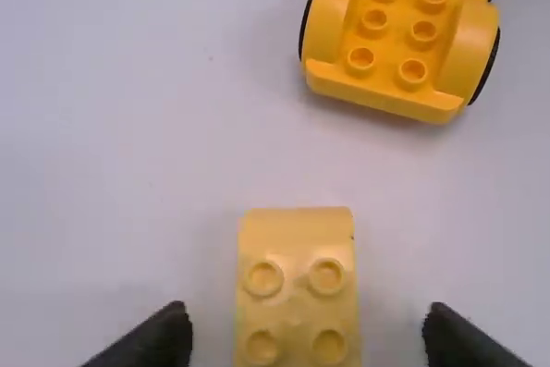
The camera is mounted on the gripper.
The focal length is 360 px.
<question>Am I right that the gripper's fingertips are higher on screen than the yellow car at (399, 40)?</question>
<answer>No</answer>
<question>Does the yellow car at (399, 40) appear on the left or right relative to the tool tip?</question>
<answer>Right</answer>
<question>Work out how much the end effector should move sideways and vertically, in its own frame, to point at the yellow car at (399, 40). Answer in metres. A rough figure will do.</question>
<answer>Right 0.03 metres and up 0.07 metres</answer>
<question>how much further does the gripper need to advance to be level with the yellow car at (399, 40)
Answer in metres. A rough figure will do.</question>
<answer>0.06 metres</answer>
